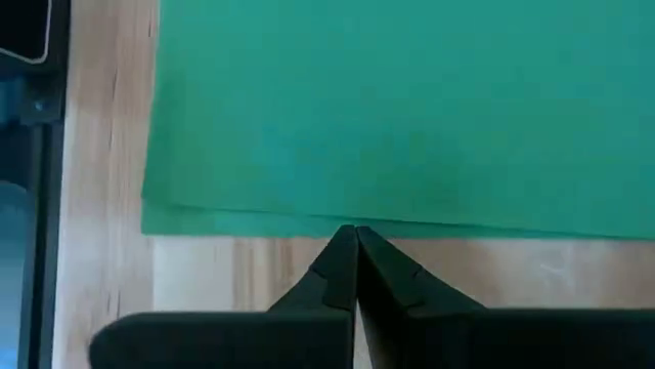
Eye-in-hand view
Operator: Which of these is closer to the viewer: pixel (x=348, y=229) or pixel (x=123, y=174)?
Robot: pixel (x=348, y=229)
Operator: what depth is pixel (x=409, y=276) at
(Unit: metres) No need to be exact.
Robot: 0.07
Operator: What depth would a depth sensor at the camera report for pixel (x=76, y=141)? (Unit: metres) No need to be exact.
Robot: 0.13
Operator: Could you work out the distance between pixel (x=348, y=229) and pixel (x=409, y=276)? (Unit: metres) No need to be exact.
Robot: 0.03
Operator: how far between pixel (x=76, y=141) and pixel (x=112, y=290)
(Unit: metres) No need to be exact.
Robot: 0.06
